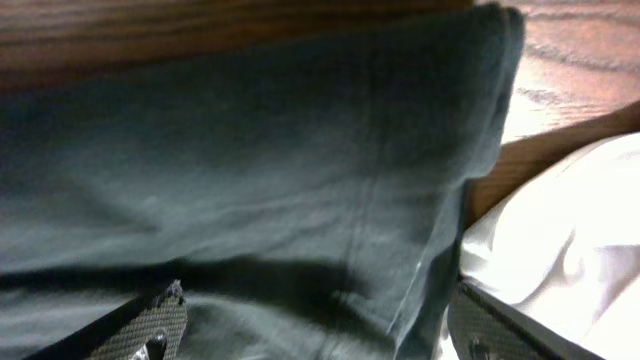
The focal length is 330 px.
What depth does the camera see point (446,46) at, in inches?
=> 2.5 inches
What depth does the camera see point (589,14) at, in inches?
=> 3.0 inches
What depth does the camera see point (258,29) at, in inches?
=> 3.1 inches
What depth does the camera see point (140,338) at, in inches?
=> 2.8 inches
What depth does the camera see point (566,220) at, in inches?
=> 4.2 inches
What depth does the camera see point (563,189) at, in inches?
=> 4.1 inches
